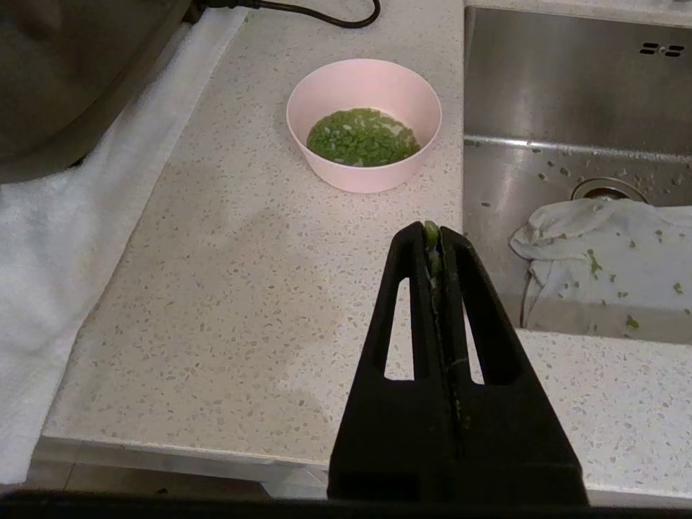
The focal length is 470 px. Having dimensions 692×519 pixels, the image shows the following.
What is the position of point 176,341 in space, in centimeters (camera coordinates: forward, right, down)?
(31.3, -10.9, 5.3)

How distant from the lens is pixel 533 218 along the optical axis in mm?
570

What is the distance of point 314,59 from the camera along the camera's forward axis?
0.446 m

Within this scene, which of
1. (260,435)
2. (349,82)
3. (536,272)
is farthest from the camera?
(536,272)

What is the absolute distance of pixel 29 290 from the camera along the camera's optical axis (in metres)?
0.331

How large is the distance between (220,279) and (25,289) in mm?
128

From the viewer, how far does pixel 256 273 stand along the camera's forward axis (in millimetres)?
335

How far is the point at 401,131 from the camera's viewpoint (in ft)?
1.272

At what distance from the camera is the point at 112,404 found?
0.295 metres

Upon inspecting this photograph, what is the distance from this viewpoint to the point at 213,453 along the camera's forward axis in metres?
0.277

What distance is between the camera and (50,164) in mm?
330

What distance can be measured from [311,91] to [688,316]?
18.64 inches

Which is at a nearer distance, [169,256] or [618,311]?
[169,256]

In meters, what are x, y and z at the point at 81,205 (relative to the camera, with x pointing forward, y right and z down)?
(0.358, -0.193, -0.040)

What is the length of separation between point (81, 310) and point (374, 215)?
21.1cm

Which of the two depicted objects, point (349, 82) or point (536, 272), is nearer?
point (349, 82)

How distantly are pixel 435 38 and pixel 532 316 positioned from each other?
313 mm

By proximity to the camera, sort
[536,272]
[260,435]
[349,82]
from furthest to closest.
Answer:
[536,272] > [349,82] > [260,435]

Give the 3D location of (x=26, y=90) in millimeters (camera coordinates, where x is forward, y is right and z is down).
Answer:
(288, -186, -99)

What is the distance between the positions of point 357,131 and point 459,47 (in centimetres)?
15.4

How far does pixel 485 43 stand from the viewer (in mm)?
534

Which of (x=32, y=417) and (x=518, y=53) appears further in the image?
(x=518, y=53)

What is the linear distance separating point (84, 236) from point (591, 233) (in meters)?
0.520
